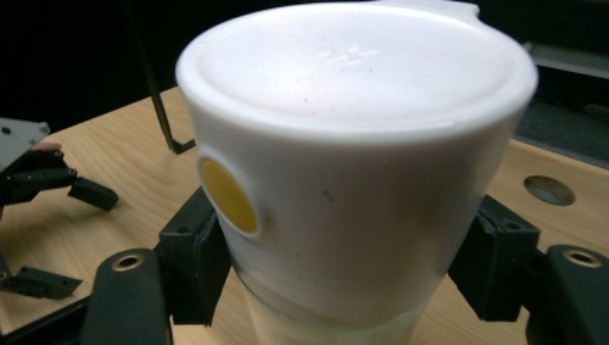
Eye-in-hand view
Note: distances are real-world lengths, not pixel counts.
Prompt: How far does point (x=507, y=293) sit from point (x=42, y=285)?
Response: 28.1 cm

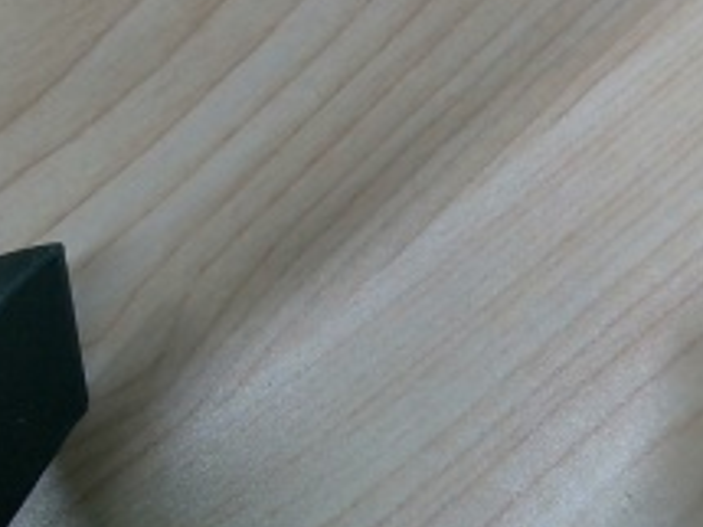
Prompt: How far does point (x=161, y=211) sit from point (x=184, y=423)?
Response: 3.5 cm

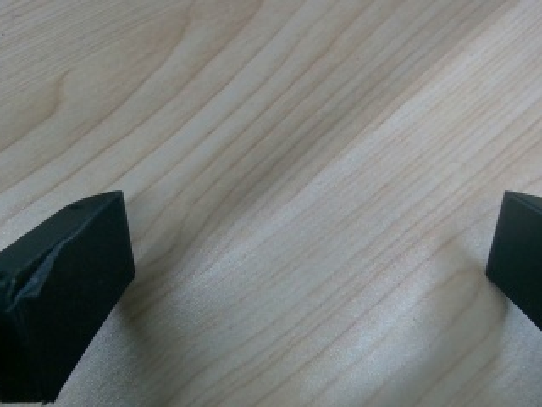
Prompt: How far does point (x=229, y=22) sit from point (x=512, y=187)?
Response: 11.8 cm

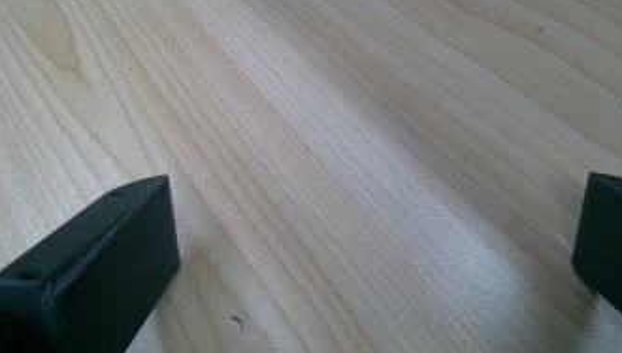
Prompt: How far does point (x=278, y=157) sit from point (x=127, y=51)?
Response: 6.0 cm

